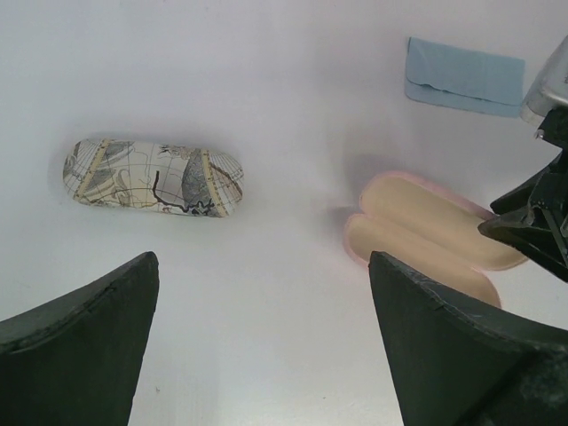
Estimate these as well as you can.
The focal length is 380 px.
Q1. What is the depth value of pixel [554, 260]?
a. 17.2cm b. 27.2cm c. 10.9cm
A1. b

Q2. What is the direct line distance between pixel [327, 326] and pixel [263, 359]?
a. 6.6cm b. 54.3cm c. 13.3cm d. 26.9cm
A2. a

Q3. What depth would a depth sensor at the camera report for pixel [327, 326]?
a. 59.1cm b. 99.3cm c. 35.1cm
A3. c

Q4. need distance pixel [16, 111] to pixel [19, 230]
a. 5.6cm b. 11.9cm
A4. b

